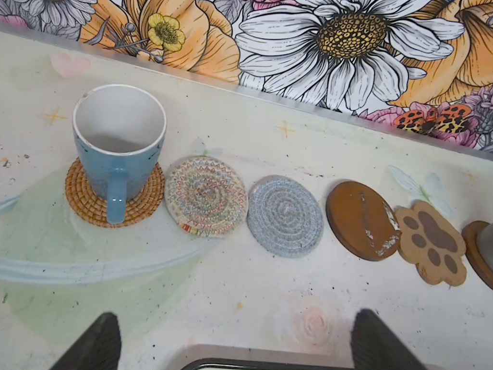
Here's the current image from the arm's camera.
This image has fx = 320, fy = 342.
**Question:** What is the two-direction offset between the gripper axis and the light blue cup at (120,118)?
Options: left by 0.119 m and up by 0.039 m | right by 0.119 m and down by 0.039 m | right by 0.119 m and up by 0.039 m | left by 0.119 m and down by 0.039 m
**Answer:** left by 0.119 m and down by 0.039 m

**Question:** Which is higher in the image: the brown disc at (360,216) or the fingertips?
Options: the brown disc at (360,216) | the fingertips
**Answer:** the brown disc at (360,216)

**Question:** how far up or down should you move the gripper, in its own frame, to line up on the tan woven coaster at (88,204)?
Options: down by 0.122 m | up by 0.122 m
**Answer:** down by 0.122 m

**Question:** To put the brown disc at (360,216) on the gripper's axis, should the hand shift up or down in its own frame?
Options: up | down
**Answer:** down

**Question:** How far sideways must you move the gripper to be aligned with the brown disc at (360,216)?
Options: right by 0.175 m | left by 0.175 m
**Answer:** right by 0.175 m

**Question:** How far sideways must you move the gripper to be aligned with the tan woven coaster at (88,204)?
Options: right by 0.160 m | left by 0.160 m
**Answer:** left by 0.160 m

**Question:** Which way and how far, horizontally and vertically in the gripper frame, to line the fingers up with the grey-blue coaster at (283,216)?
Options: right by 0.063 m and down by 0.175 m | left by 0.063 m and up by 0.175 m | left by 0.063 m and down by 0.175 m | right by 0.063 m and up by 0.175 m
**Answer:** right by 0.063 m and down by 0.175 m

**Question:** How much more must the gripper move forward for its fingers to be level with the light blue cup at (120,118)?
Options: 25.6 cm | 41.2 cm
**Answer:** 25.6 cm

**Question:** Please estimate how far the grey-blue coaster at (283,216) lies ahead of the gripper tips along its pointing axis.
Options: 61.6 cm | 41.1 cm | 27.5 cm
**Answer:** 27.5 cm

